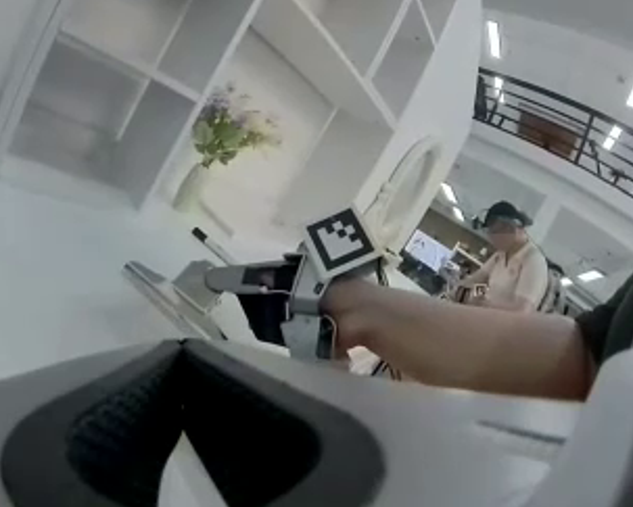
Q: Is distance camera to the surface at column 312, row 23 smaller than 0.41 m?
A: nope
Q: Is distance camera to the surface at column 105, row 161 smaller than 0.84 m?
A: yep
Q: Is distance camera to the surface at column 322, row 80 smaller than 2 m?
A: yep
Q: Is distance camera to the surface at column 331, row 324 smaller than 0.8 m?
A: yep
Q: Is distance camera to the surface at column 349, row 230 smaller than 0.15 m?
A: nope
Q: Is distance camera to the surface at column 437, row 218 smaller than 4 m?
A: nope
